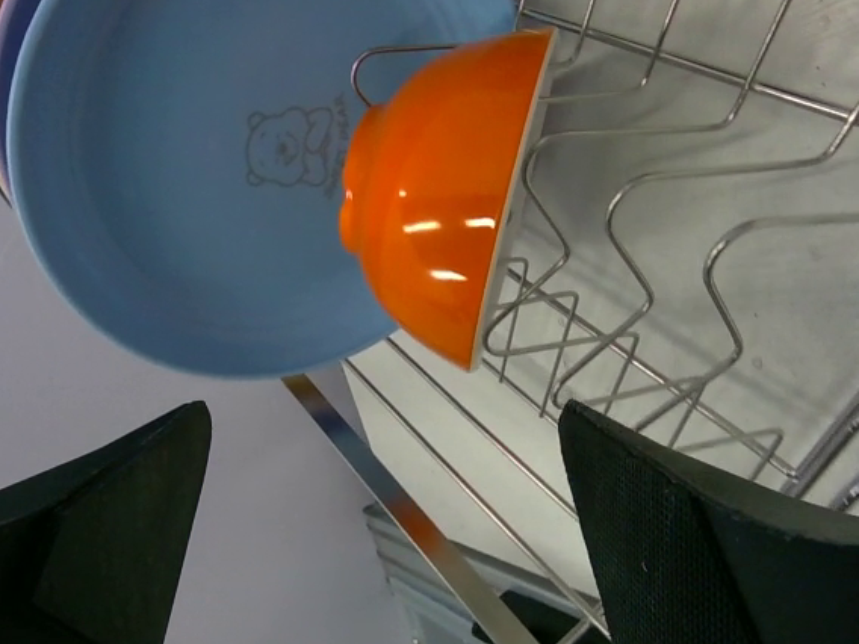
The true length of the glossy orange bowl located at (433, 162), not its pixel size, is 9 centimeters.
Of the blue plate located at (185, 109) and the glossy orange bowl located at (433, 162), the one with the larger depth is the blue plate.
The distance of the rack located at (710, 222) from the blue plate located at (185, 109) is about 19 centimeters.
